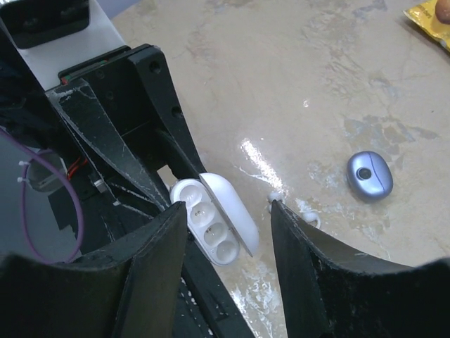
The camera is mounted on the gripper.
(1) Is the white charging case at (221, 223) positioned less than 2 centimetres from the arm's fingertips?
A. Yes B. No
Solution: B
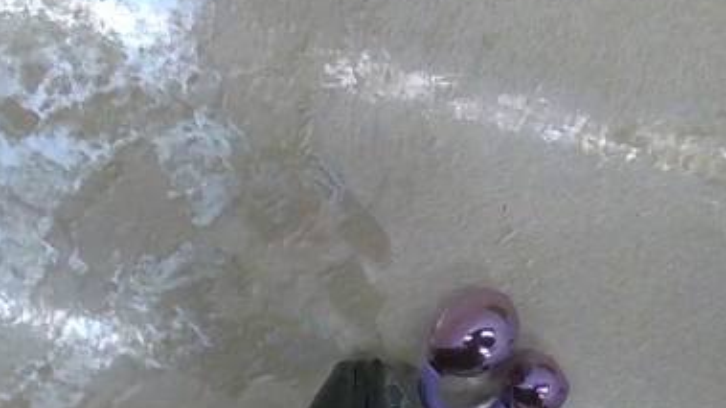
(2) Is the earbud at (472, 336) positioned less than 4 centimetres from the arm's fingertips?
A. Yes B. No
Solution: A
